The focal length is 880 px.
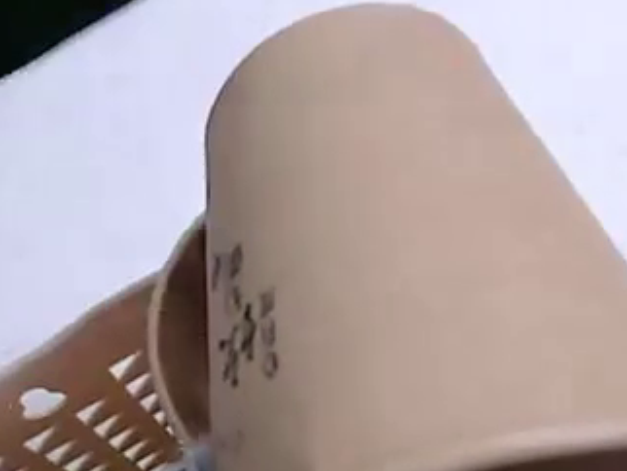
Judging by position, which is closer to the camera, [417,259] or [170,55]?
[417,259]

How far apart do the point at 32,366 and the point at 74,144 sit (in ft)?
0.73

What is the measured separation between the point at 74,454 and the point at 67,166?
19.5 centimetres

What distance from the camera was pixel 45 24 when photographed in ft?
2.47

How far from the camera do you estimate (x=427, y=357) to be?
0.10 metres

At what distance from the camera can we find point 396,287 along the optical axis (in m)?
0.11

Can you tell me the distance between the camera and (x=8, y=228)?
16.22 inches

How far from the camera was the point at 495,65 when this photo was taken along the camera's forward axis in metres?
0.43

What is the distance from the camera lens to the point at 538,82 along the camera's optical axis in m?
0.43

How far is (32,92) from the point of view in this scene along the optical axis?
17.74 inches

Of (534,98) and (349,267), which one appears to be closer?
(349,267)

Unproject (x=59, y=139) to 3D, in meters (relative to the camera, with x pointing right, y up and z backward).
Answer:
(-0.126, 0.048, -0.435)

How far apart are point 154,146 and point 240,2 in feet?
0.31

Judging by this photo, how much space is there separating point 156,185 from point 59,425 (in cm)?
18.1

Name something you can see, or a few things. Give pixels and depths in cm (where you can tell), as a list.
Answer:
- nested cups [170,326]
- paper cup [454,345]: 10.1 cm

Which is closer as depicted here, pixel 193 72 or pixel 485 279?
pixel 485 279

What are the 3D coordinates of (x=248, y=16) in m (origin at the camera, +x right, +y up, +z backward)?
(-0.034, 0.111, -0.461)

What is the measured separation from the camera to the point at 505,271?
0.361ft
